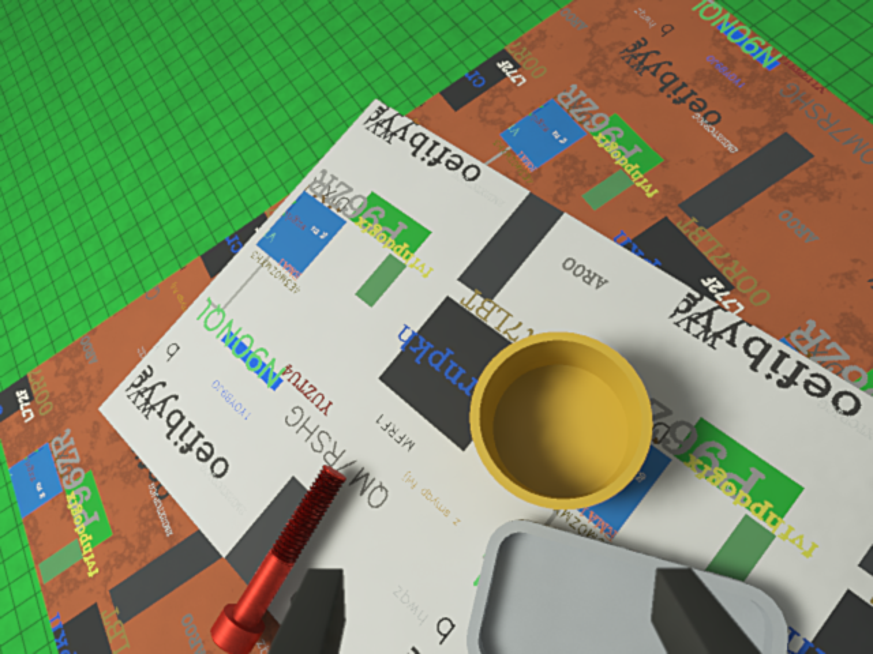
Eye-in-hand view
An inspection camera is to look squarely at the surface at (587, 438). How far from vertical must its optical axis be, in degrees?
0°
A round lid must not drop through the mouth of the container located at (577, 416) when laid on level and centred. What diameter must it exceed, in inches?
2.9 inches
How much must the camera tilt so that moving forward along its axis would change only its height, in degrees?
22°
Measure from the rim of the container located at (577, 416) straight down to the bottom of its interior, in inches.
1.8 inches
